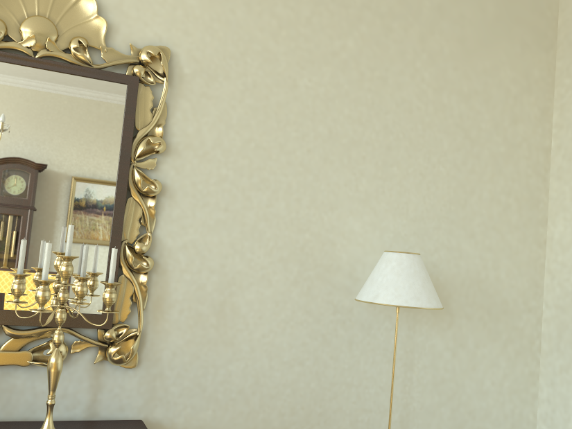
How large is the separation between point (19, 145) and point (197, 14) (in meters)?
0.96

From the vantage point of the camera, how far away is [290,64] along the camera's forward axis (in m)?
2.88

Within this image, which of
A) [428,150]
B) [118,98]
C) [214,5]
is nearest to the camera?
[118,98]

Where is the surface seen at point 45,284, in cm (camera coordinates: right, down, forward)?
(-79, 23, 201)

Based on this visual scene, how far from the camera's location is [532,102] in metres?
3.45

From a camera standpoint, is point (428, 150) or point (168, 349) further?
point (428, 150)

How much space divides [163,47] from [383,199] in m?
1.27

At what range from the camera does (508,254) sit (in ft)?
11.0

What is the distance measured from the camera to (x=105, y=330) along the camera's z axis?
2478 millimetres

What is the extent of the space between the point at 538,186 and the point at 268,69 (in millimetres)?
1682

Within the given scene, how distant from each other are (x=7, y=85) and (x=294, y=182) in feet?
4.21

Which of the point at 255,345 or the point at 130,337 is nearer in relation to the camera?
the point at 130,337

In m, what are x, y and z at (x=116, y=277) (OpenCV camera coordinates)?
(-0.69, 0.26, 2.49)

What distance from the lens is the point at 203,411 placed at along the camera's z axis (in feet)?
8.76

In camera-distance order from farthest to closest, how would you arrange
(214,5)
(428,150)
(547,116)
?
(547,116) → (428,150) → (214,5)

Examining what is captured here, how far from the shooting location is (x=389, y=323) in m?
3.05

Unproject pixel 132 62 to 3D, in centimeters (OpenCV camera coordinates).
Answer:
(-64, -64, 256)

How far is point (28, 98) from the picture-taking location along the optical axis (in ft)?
7.81

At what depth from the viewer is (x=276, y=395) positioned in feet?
9.21

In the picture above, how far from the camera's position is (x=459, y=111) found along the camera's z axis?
325cm

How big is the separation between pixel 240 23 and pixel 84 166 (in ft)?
3.17

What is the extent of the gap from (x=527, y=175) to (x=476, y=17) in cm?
91

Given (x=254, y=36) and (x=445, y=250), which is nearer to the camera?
(x=254, y=36)
